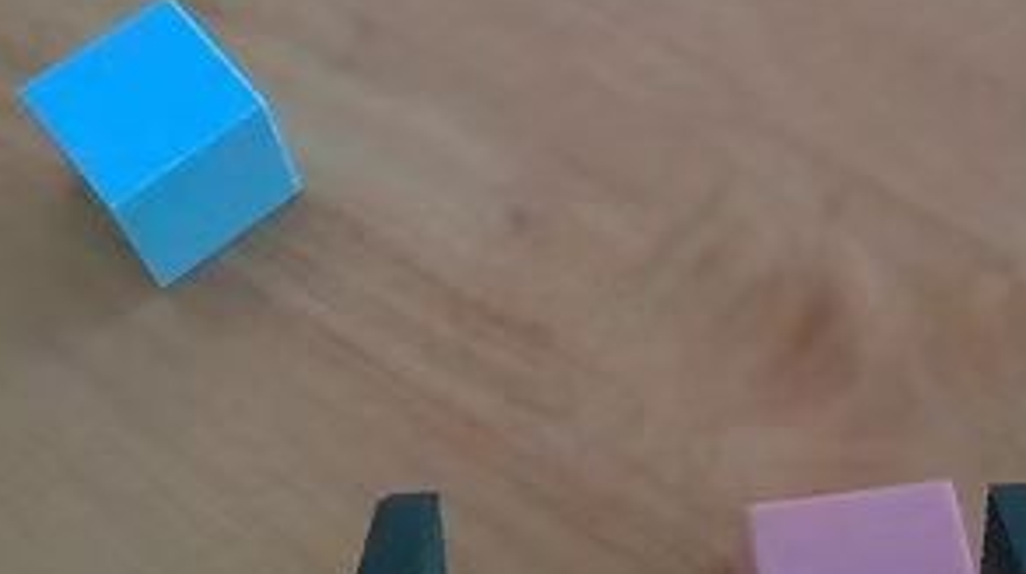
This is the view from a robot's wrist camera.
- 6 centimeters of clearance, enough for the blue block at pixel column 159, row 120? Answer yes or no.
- Yes
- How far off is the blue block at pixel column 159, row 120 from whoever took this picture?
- About 22 centimeters.
